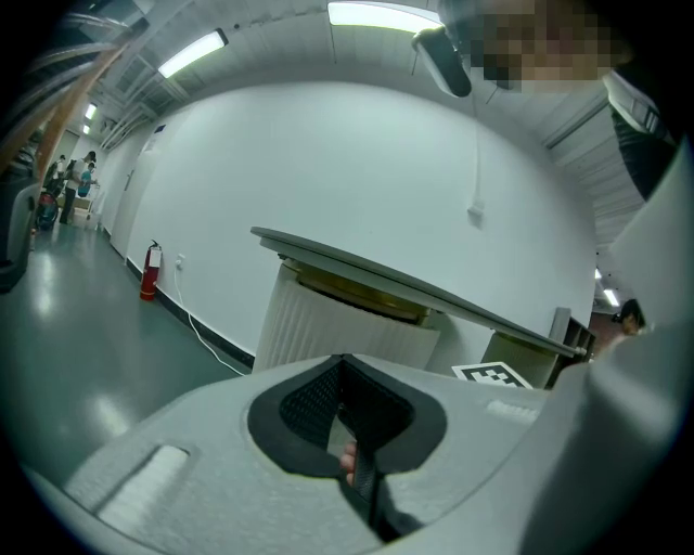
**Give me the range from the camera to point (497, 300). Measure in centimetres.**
~72 cm

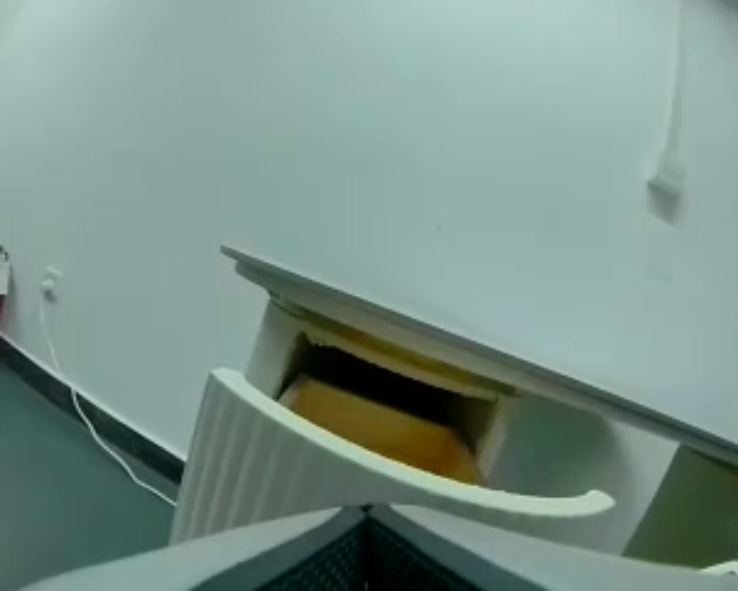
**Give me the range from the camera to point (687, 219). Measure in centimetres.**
~80 cm

